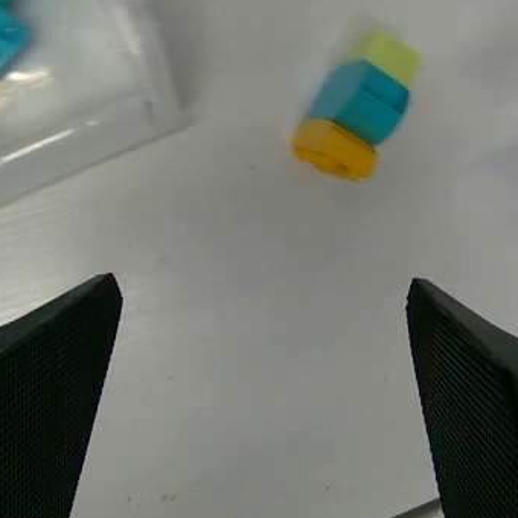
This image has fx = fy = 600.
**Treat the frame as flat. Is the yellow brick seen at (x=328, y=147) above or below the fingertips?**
The yellow brick seen at (x=328, y=147) appears above the fingertips in the frame.

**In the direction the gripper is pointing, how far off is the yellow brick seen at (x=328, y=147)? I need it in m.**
It's 0.150 m.

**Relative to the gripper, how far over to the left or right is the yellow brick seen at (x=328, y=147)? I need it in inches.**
Estimate: 1.1 in right.

